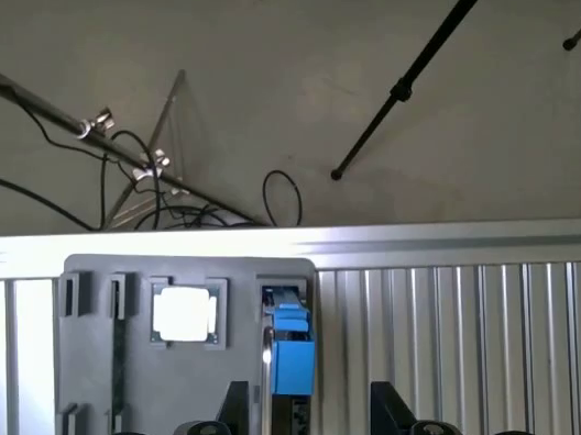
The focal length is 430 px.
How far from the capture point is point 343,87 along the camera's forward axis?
49.63 inches

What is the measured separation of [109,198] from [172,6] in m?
0.586

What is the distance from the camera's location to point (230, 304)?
1.164ft

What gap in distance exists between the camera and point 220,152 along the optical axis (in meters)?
1.224

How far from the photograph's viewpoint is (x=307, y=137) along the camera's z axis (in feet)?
4.077

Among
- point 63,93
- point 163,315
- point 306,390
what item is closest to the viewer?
point 306,390

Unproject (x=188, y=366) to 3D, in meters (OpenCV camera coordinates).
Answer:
(-0.084, 0.123, 0.350)

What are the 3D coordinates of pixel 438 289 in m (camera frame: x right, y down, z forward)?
(0.127, 0.062, 0.373)

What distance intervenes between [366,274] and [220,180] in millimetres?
898

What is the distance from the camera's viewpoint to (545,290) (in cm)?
37.8

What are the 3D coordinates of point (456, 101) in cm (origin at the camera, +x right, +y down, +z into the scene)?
(48.1, -33.7, 127.8)

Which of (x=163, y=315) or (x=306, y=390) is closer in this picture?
(x=306, y=390)

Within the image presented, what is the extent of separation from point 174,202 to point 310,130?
434mm

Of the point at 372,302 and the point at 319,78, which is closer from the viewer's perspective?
the point at 372,302

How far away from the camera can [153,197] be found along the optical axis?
113.6cm

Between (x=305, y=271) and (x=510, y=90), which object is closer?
(x=305, y=271)

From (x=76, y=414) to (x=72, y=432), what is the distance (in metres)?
0.013

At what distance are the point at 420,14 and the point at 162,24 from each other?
753mm

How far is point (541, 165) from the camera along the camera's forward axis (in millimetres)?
1276

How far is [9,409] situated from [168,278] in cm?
17.6

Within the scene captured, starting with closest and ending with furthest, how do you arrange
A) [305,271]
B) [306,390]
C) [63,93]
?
1. [306,390]
2. [305,271]
3. [63,93]

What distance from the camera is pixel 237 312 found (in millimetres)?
355

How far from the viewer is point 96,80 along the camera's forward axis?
1228 millimetres
